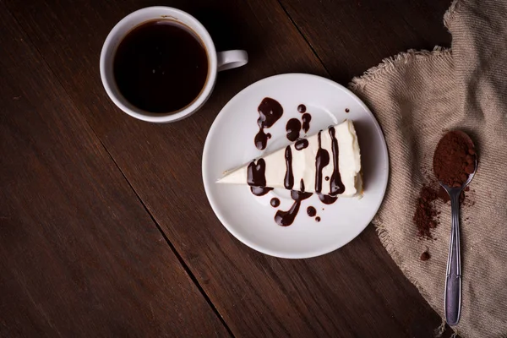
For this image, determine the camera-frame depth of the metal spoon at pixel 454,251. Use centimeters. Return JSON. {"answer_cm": 46.5}
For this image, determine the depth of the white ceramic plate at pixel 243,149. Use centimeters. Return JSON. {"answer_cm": 46.7}
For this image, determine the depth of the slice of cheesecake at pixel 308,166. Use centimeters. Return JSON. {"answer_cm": 45.3}
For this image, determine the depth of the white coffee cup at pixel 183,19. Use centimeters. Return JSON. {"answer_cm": 43.8}
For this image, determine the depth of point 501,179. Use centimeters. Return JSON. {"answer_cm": 46.2}
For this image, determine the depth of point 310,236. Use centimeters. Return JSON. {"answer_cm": 46.0}
